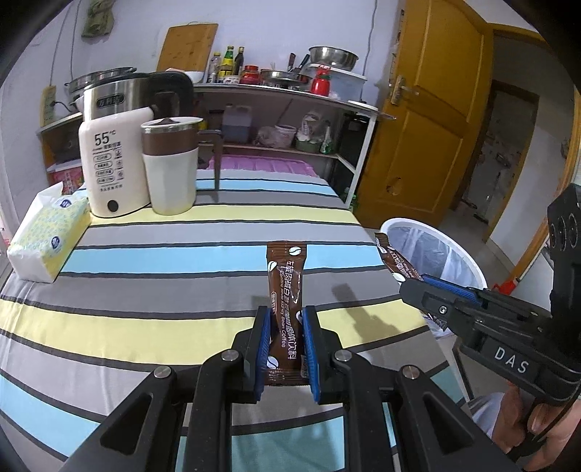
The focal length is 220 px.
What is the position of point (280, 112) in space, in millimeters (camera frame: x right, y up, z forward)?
(-45, 845, 1148)

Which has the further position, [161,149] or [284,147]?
[284,147]

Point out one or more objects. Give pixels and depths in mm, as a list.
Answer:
- brown coffee sachet (286, 291): 127 mm

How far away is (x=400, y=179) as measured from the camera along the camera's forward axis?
1.185 meters

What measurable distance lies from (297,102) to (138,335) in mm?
1385

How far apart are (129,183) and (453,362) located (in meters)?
1.213

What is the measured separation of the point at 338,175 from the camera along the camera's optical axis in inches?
50.83

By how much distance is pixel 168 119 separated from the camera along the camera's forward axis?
0.235 meters

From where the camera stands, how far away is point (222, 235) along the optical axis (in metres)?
0.282

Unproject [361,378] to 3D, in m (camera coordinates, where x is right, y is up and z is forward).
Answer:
(0.025, -0.042, 0.064)

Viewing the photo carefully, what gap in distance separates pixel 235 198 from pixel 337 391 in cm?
34.6

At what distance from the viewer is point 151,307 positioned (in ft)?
0.591

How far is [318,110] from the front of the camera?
3.149ft

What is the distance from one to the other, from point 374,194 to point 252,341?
4.365 feet

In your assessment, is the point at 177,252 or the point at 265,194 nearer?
the point at 177,252

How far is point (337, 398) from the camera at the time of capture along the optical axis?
0.066 meters

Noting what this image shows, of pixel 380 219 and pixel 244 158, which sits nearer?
pixel 244 158

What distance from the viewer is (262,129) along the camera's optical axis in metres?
1.089
